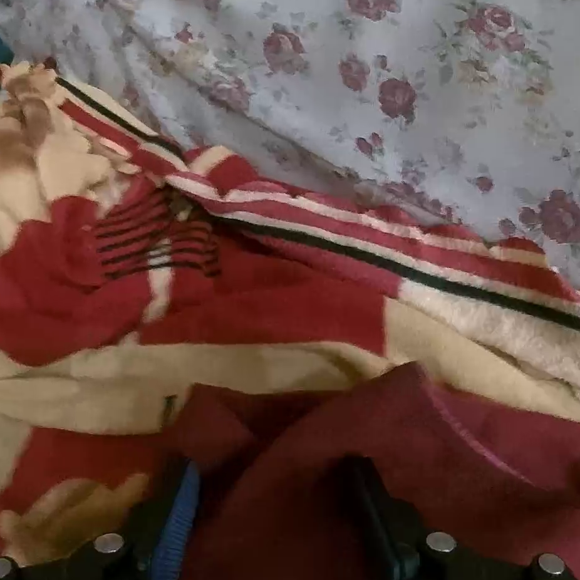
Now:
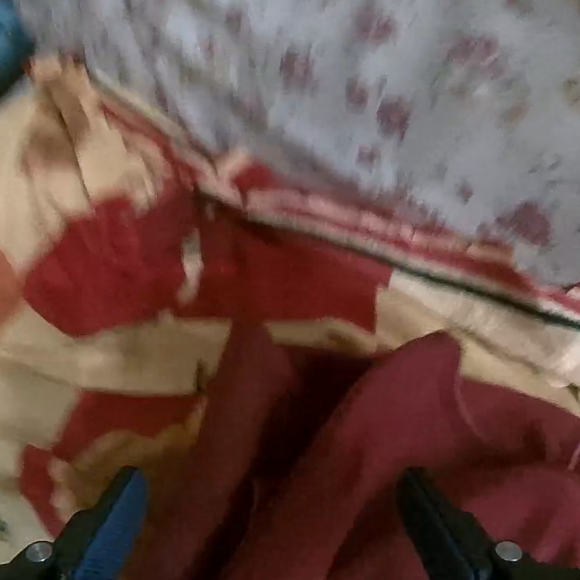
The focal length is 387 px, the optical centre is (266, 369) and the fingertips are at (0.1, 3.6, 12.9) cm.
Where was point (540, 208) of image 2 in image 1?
[570, 199]
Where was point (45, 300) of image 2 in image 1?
out of view
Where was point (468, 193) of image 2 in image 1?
[488, 183]
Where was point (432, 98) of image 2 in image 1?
[440, 77]
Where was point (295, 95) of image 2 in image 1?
[281, 79]
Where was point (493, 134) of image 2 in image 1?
[512, 115]
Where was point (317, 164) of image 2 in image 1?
[309, 156]
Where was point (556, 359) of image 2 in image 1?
out of view
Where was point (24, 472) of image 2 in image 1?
out of view
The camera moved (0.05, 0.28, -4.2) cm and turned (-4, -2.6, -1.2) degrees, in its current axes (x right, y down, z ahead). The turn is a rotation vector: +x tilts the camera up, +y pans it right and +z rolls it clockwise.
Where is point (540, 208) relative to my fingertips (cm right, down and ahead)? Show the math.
Match in image 1: (570, 199)
Lens distortion: too large to triangulate
Estimated depth ≈ 15.0 cm
Right of the camera ≈ 14.2 cm
Down from the camera ≈ -8.4 cm
Offset = (right, down, depth) - fingertips = (14.2, -8.4, 15.0) - (0.1, 3.6, 12.9) = (14.1, -12.0, 2.1) cm
Between the fingers? no
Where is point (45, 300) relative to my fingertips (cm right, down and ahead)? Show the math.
Match in image 1: out of view, so can't triangulate
Estimated depth ≈ 22.8 cm
Right of the camera ≈ -14.9 cm
Down from the camera ≈ -4.6 cm
Offset = (right, down, depth) - fingertips = (-14.9, -4.6, 22.8) - (0.1, 3.6, 12.9) = (-15.0, -8.2, 9.9) cm
Between the fingers? no
